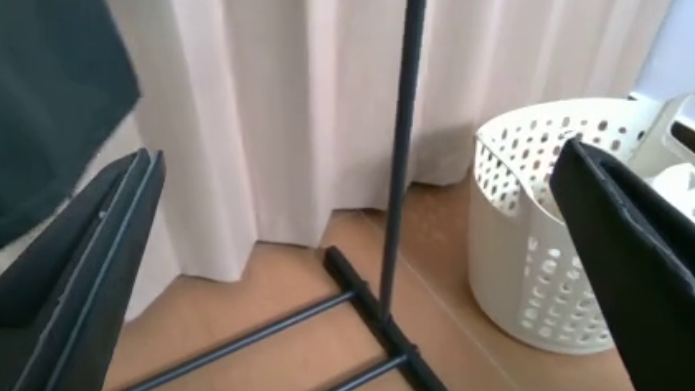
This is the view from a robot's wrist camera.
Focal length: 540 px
### Which would the camera see as farther away: the point at column 411, row 40 or the point at column 606, row 60?
The point at column 606, row 60

### how much deeper in the frame is the point at column 662, row 4 than the point at column 245, row 355
39 cm

### Which is the more distant of the point at column 563, row 56 and the point at column 530, row 243?
The point at column 563, row 56

### Estimate the camera's range to the point at column 436, row 246.
123 cm

